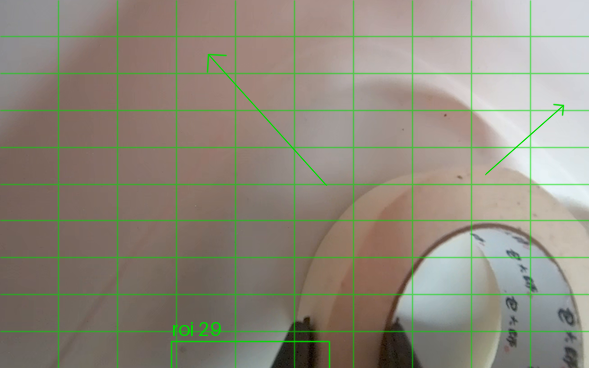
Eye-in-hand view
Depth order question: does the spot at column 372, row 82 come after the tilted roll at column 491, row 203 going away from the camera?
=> yes
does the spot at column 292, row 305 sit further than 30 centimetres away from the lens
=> no
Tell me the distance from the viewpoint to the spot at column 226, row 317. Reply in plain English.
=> 11 centimetres or so.
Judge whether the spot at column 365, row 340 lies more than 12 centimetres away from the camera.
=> no
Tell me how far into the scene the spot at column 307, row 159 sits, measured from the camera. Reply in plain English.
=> I'd say 12 centimetres.
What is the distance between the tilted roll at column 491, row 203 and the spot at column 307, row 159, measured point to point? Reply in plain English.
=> My estimate is 7 centimetres.
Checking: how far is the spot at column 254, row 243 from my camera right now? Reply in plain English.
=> About 11 centimetres.
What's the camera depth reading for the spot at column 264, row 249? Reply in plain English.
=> It's roughly 12 centimetres from the lens.
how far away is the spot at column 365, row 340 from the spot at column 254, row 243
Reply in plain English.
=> Straight line: 5 centimetres.
